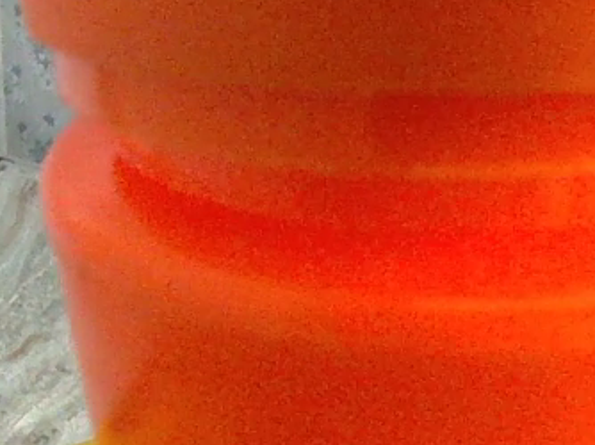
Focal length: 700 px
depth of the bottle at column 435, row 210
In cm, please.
4.7 centimeters.

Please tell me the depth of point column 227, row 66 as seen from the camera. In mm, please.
46 millimeters.

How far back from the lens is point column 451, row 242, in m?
0.047 meters.

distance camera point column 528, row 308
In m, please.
0.044 meters.

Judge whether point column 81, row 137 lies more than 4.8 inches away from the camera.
Nope.

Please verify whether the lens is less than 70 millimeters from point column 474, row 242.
Yep.

